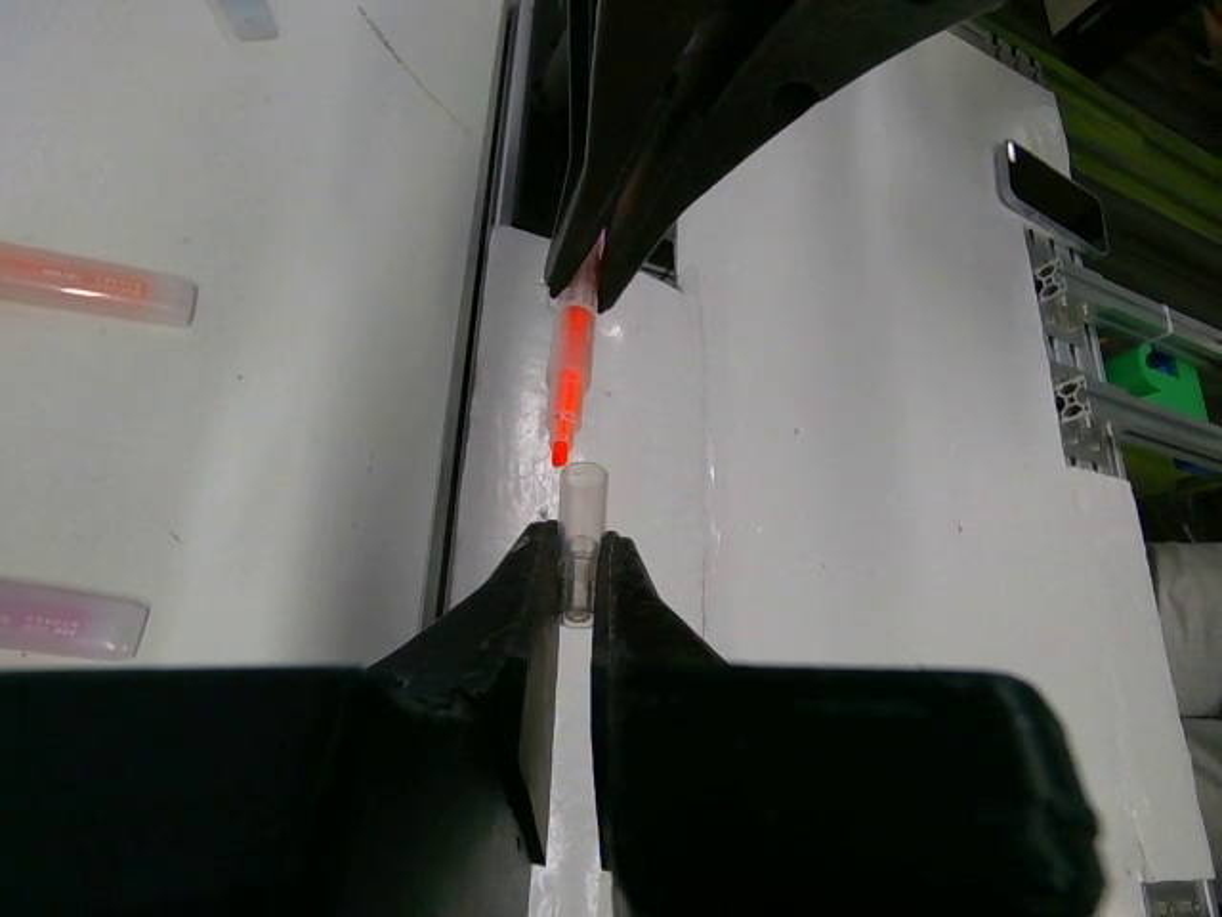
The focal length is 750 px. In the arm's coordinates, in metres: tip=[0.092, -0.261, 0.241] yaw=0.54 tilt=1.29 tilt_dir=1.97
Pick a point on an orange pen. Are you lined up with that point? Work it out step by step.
Orange pen: at (569, 367)
Spot straight below the gripper: (387, 668)
Error right in the image: about -0.003 m
Error up in the image: about 0.042 m
Image right, in the arm's axes = (cos(yaw), sin(yaw)) = (cos(0.54), sin(0.54)) = (0.858, 0.514)
Image up, in the arm's axes = (-sin(yaw), cos(yaw)) = (-0.514, 0.858)
Move = error right * image right + error up * image up = -0.003 * (0.858, 0.514) + 0.042 * (-0.514, 0.858) = (-0.024, 0.034) m
Target = tip + move = (0.092, -0.261) + (-0.024, 0.034) = (0.068, -0.227) m
Length of the move = sqrt((-0.024)^2 + 0.034^2) = 0.042 m
Lined up (within 0.02 m)? 0.042 >= 0.02, so no
